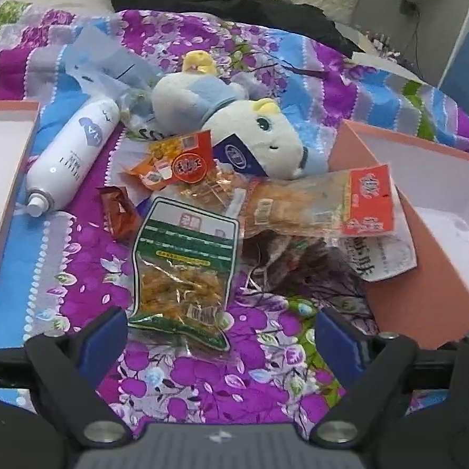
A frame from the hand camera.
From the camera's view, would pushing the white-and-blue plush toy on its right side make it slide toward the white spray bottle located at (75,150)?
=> yes
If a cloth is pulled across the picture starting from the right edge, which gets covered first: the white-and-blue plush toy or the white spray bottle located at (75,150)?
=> the white-and-blue plush toy
